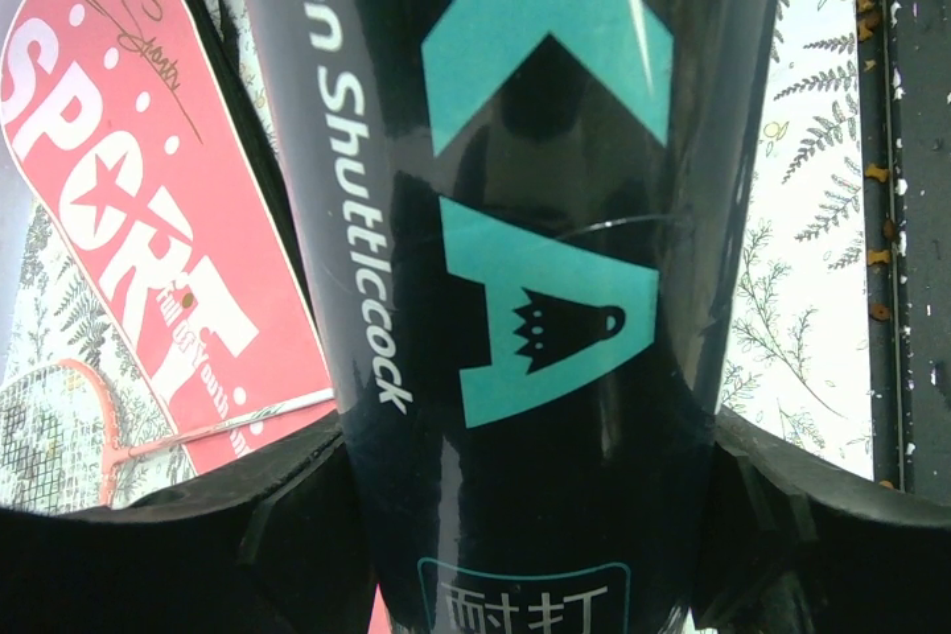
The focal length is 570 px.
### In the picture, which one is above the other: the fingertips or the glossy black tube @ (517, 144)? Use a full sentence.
The glossy black tube @ (517, 144) appears above the fingertips in the picture.

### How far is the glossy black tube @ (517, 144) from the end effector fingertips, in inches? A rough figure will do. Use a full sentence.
From the fingertips, the distance to the glossy black tube @ (517, 144) comes to 4 in.

